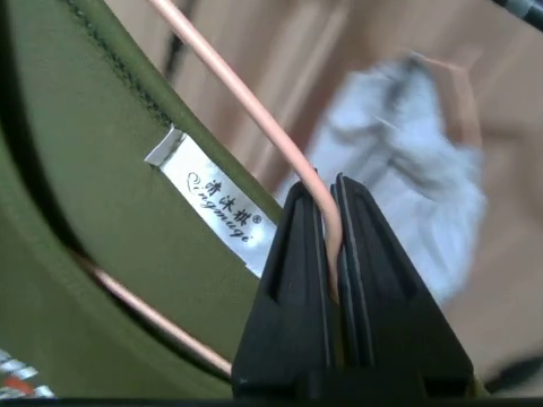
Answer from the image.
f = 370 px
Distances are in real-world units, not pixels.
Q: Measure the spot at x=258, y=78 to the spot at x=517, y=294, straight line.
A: 59.7 cm.
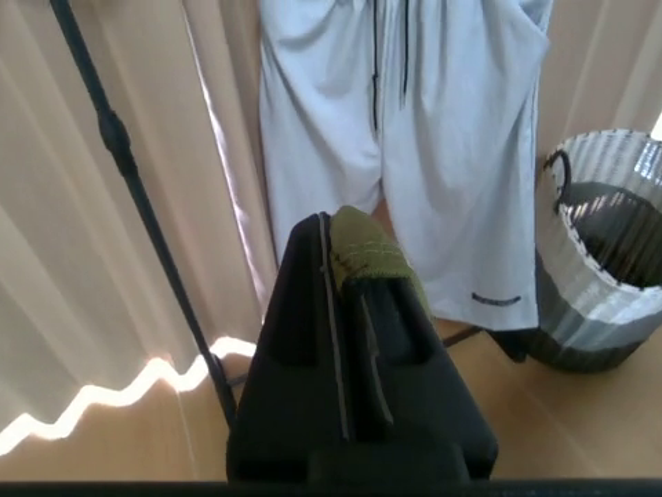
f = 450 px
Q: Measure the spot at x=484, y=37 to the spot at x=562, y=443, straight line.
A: 93.6 cm.
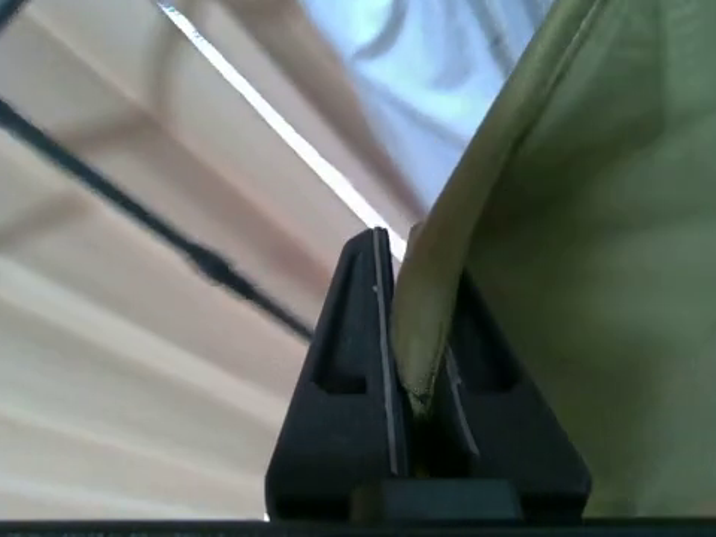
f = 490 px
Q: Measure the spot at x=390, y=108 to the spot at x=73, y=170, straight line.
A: 39.3 cm.
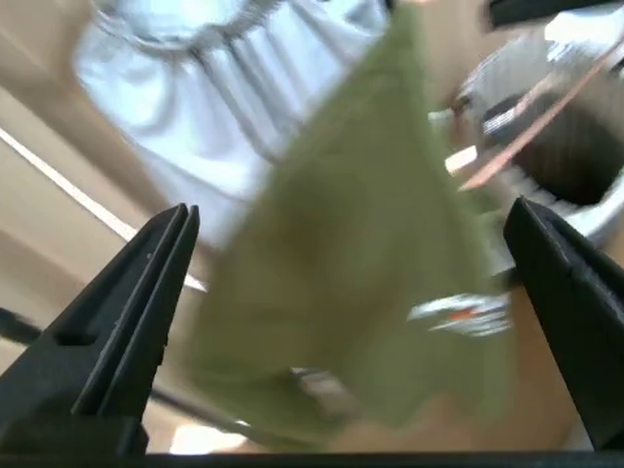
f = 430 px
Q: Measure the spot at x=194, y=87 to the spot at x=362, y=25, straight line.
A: 24.9 cm.
